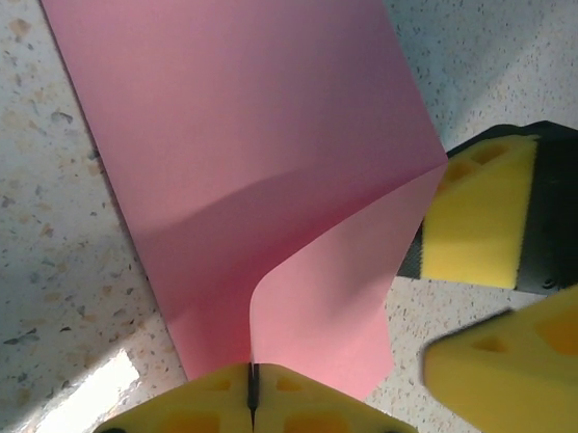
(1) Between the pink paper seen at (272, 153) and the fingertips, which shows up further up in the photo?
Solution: the pink paper seen at (272, 153)
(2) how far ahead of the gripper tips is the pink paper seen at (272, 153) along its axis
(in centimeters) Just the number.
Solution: 5.9
